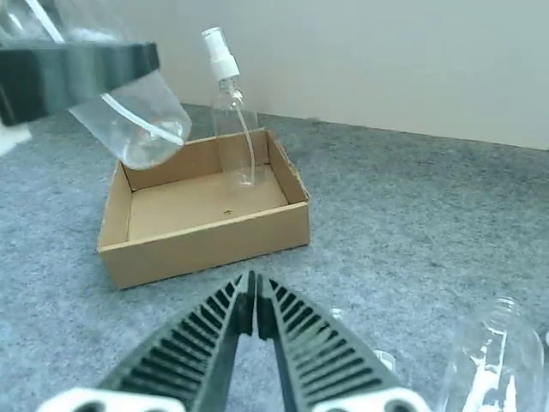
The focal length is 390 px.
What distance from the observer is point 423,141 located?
43.3 centimetres

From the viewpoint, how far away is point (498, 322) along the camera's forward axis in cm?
23.8

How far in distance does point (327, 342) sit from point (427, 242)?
230mm

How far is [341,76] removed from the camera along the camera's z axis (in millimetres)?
462

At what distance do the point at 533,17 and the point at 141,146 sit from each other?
14.13 inches

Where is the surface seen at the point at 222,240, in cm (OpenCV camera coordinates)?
(-4.5, 2.5, 28.3)

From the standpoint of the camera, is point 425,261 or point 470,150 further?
point 470,150

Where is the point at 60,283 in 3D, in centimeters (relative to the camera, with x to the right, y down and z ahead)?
(-17.4, 6.0, 30.2)

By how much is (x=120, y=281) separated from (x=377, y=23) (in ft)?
1.16

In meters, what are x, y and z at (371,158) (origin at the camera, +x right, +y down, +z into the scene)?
(0.093, -0.052, 0.414)

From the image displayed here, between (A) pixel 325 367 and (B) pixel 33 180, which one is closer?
(A) pixel 325 367

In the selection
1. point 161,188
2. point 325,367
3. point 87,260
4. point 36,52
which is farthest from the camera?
point 161,188

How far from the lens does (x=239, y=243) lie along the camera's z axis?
289 millimetres

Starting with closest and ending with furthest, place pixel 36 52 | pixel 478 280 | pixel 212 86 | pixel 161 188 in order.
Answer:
1. pixel 36 52
2. pixel 478 280
3. pixel 161 188
4. pixel 212 86

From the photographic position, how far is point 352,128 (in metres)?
0.48

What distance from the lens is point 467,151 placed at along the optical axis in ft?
1.33

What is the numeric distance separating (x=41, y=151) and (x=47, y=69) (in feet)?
1.53

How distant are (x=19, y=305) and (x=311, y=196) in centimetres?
25.1

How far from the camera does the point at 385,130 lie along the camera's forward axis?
463 millimetres

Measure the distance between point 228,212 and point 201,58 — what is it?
30.0 cm

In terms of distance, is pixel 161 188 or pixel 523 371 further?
pixel 161 188

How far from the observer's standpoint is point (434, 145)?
42.3 centimetres

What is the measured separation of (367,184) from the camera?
37.4 cm
